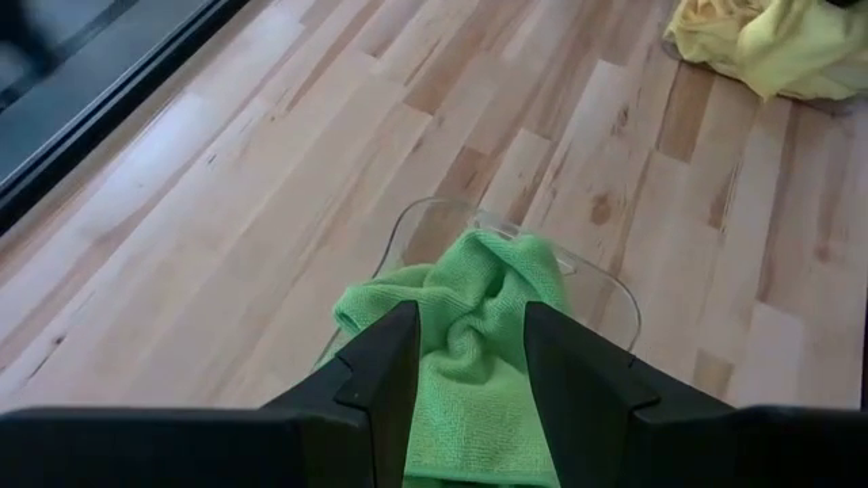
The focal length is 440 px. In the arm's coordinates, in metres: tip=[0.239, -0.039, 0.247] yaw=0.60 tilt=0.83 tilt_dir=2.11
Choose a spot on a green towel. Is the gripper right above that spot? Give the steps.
Green towel: at (478, 441)
Where the gripper would land: (440, 408)
Gap right in the image ≈ 0.020 m
Gap up in the image ≈ -0.017 m
Image right, in the arm's axes = (cos(yaw), sin(yaw)) = (cos(0.60), sin(0.60)) = (0.825, 0.565)
Image up, in the arm's axes = (-sin(yaw), cos(yaw)) = (-0.565, 0.825)
Move = gap right * image right + gap up * image up = 0.020 * (0.825, 0.565) + (-0.017) * (-0.565, 0.825) = (0.026, -0.003) m
Target = tip + move = (0.239, -0.039) + (0.026, -0.003) = (0.265, -0.042) m
Length of the move = sqrt(0.026^2 + (-0.003)^2) = 0.026 m
Lined up (within 0.02 m)? 0.026 >= 0.02, so no
